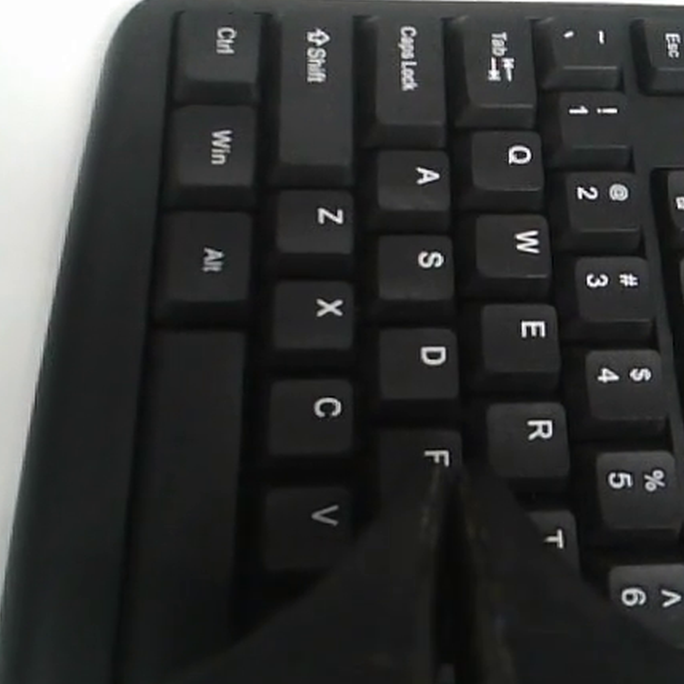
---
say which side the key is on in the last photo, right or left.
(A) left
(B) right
A
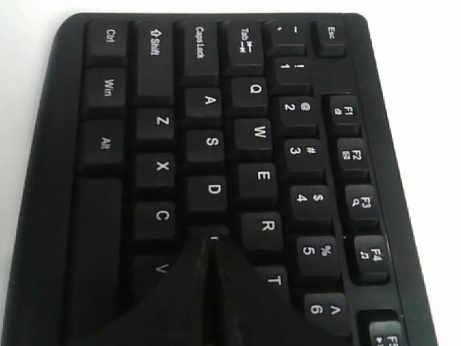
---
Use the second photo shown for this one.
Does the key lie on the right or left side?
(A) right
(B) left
B
